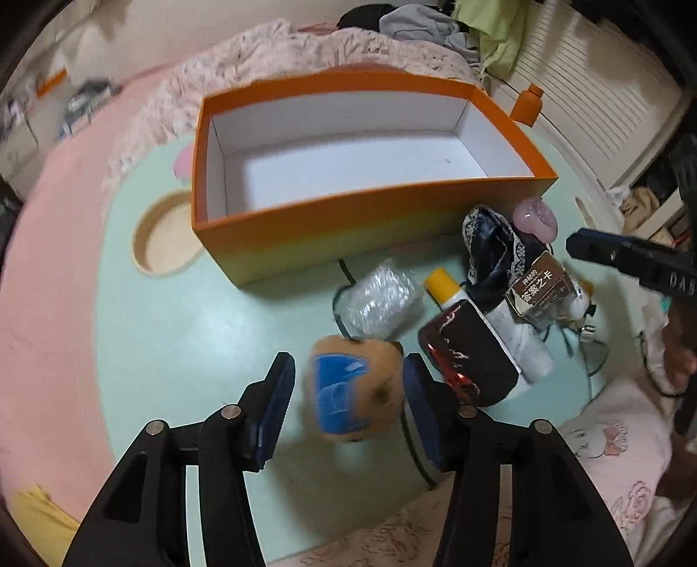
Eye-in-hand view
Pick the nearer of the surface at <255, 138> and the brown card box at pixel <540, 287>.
brown card box at pixel <540, 287>
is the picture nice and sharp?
not really, it's a bit soft and grainy, especially toward the edges.
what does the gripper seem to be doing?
probably picking up items to put in the box
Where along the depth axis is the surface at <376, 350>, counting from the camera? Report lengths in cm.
12.4
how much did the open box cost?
can't tell from the photo
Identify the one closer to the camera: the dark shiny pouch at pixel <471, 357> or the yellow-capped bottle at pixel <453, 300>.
dark shiny pouch
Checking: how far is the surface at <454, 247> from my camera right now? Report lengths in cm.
19.2
